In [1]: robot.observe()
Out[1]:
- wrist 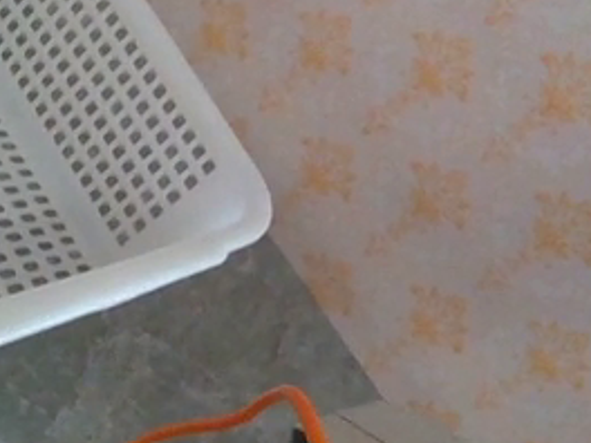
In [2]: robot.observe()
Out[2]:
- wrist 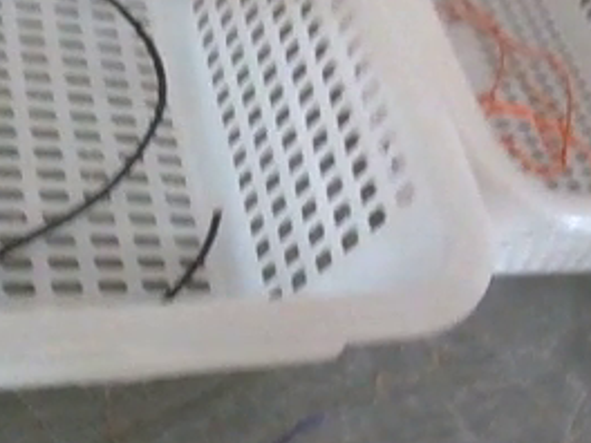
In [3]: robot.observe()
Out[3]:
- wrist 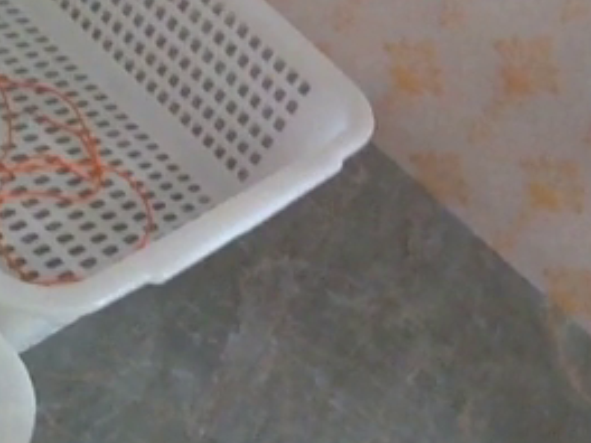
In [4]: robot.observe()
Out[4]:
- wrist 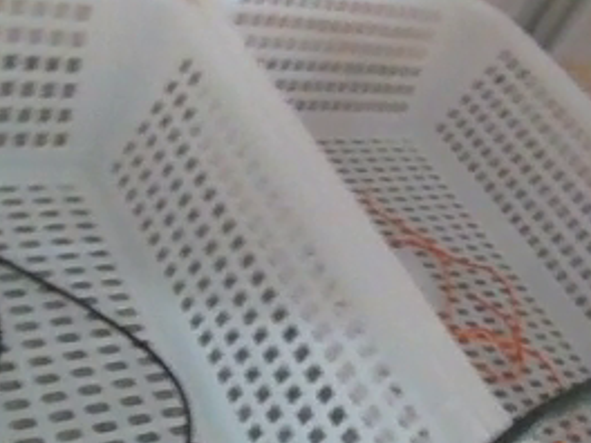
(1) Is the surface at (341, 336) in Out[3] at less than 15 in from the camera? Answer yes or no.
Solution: no
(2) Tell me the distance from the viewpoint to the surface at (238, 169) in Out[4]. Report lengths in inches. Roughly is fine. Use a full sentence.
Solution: The surface at (238, 169) in Out[4] appears at a camera distance of 16 in.
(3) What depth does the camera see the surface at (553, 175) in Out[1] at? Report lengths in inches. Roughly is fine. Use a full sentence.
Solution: Along the camera's viewing axis, the surface at (553, 175) in Out[1] is 23 in out.
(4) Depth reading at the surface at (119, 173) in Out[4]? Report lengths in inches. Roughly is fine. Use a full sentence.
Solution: The picture puts the surface at (119, 173) in Out[4] at a depth of 18 in.
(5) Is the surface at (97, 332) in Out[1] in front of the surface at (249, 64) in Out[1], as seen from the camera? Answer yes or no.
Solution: yes
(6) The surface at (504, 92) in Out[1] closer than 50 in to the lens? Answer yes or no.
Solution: yes
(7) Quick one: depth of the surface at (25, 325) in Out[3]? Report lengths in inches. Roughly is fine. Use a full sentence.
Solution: The depth of the surface at (25, 325) in Out[3] is 13 in.
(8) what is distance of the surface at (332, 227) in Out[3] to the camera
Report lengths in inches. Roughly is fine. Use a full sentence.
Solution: Seen from the camera, the surface at (332, 227) in Out[3] lies at a depth of 23 in.
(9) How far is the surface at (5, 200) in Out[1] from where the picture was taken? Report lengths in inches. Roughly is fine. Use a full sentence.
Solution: The estimated depth of the surface at (5, 200) in Out[1] from the camera is 19 in.
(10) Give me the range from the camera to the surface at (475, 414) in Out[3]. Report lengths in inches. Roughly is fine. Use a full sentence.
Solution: Looking through the camera, the surface at (475, 414) in Out[3] is about 21 in away.
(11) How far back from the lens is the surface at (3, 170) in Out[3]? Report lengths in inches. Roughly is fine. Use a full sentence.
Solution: The scene depth at the surface at (3, 170) in Out[3] is 19 in.
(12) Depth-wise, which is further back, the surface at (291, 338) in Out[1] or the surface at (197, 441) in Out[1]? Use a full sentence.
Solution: Of the surface at (291, 338) in Out[1] and the surface at (197, 441) in Out[1], the one with the larger depth is the surface at (291, 338) in Out[1].
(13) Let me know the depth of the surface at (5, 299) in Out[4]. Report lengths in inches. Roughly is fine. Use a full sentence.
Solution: The range from the camera to the surface at (5, 299) in Out[4] is 16 in.
